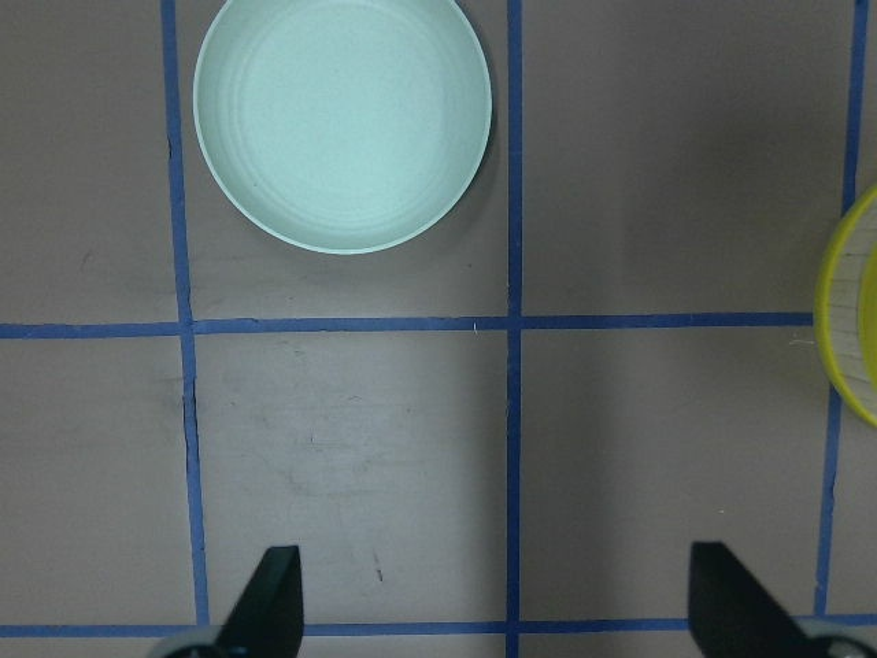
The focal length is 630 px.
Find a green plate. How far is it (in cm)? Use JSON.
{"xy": [341, 122], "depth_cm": 44.8}
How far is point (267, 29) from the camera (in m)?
0.436
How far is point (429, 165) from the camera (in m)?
0.451
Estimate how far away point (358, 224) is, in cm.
45.5
